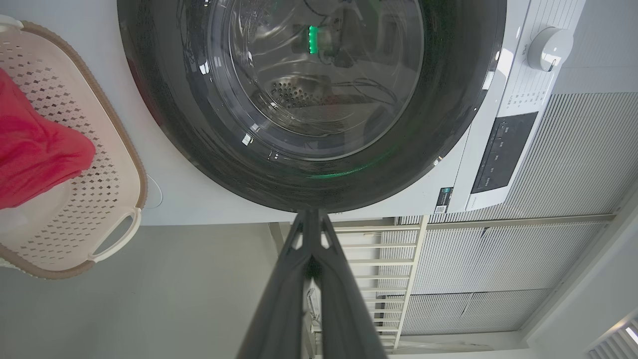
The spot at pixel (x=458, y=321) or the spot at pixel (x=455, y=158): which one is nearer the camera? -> The spot at pixel (x=455, y=158)
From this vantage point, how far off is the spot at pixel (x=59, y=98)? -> About 34.8 centimeters
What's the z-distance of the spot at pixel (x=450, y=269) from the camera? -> About 198.6 centimeters
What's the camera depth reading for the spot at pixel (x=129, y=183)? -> About 43.0 centimeters
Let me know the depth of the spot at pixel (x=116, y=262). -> About 52.5 centimeters
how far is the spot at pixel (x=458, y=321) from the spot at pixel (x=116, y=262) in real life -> About 289.6 centimeters
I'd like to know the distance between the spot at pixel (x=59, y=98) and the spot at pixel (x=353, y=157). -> About 47.7 centimeters
